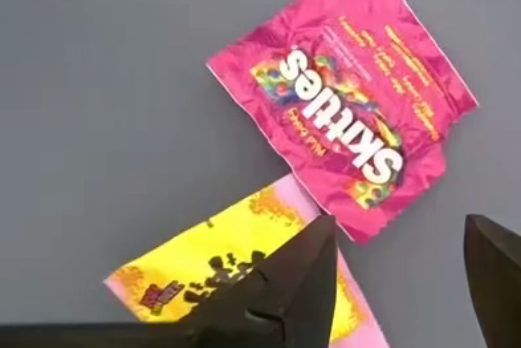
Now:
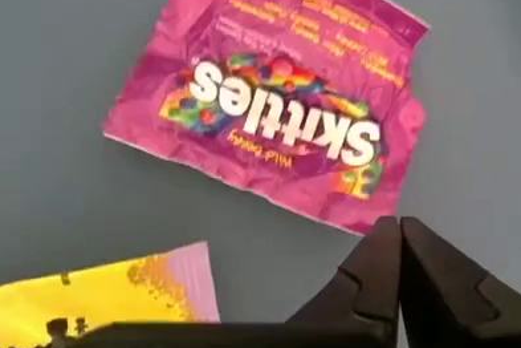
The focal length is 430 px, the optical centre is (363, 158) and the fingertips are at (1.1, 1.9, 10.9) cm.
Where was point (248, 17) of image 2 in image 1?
[346, 35]
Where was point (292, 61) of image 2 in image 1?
[362, 80]
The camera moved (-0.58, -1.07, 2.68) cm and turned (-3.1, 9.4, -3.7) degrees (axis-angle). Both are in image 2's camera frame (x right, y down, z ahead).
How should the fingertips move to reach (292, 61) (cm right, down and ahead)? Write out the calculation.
Same point in image 1: (362, 80)
Lens distortion: small
Corrected for the turn = (362, 80) rotated by (3.1, -9.4, 3.7) degrees = (296, 52)
Parallax in y = 52 - 61 = -9 px, too small to triangulate
Depth ≈ 12.6 cm
Right of the camera = (x - centre x) × depth / focal length = (292 - 363) × 12.6 / 430 = -2.1 cm
Down from the camera = (y - centre y) × depth / focal length = (61 - 158) × 12.6 / 430 = -2.8 cm
From the fingertips = (right, down, depth) - fingertips = (-2.1, -2.8, 12.6) - (1.1, 1.9, 10.9) = (-3.2, -4.7, 1.7) cm
Is that point where the fingertips would close? no
